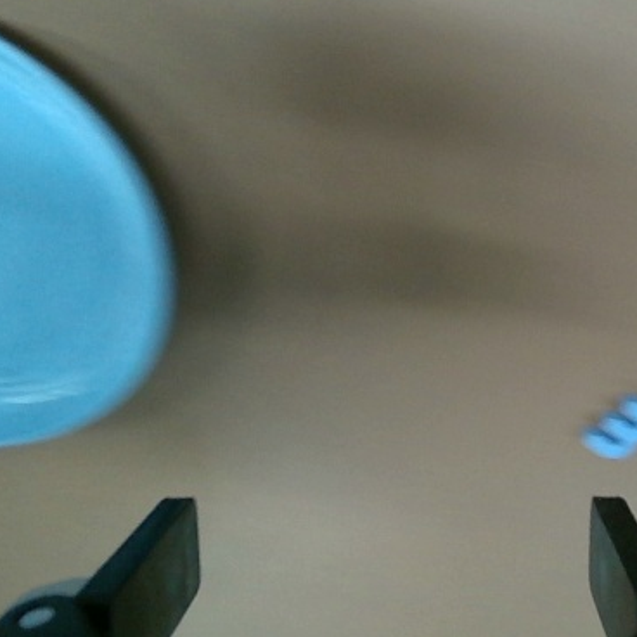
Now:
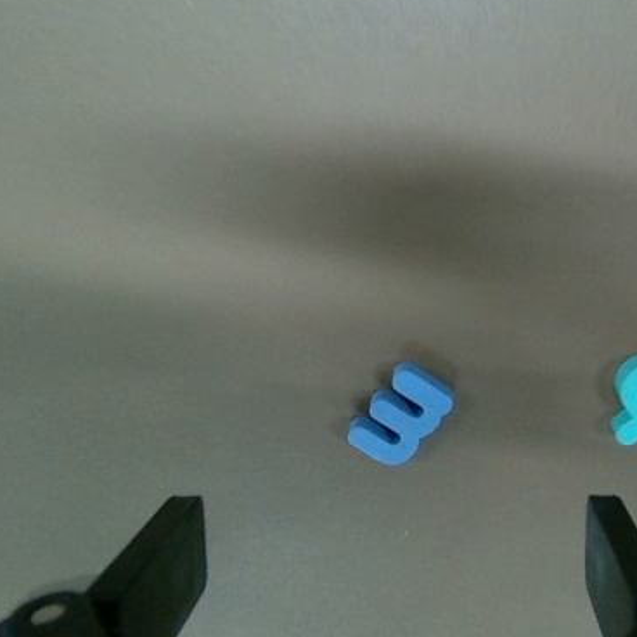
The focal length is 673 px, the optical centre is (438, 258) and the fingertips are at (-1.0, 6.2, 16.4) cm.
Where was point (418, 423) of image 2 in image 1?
[636, 435]
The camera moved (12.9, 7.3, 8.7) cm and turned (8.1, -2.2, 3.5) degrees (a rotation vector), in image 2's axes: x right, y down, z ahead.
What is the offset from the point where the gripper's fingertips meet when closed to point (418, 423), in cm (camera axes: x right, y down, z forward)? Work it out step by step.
Same point in image 1: (636, 435)
Lens distortion: small
Corrected for the turn = (636, 435) rotated by (-8.1, 2.2, -3.5) degrees = (689, 530)
Parallax in x = 689 − 418 = 271 px
Pixels from centre = 689 − 438 = 251 px
Depth = (focal length × move right − pixels from centre × move ahead) / parallax = (673 × 12.9 − 251 × 8.7) / 271 = (8681.7 − 2183.7) / 271 = 6498 / 271 = 24.0 cm
Right of the camera = (x − centre x) × depth / focal length = (418 − 438) × 24.0 / 673 = -0.7 cm
Down from the camera = (y − centre y) × depth / focal length = (423 − 258) × 24.0 / 673 = 5.9 cm
From the fingertips = (right, down, depth) − fingertips = (-0.7, 5.9, 24.0) − (-1.0, 6.2, 16.4) = (0.3, -0.3, 7.6) cm
Between the fingers? no
